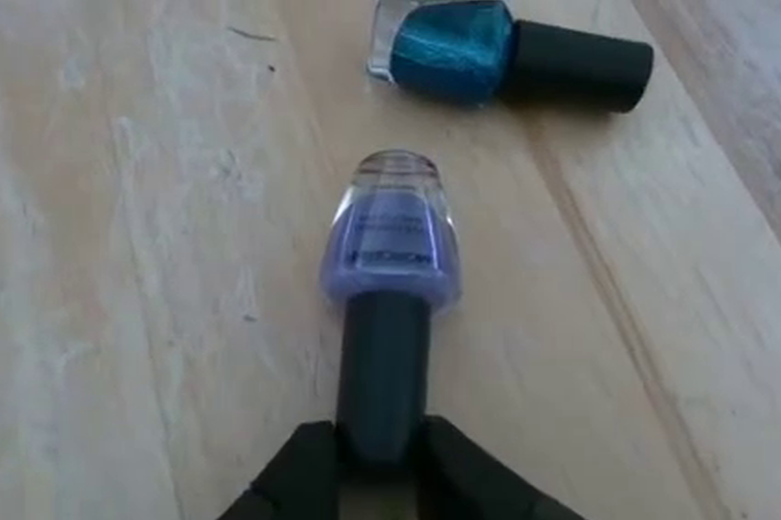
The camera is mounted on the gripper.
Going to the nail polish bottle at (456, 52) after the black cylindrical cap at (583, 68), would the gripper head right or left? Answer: left
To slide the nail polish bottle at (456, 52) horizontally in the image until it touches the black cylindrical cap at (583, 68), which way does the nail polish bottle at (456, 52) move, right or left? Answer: right
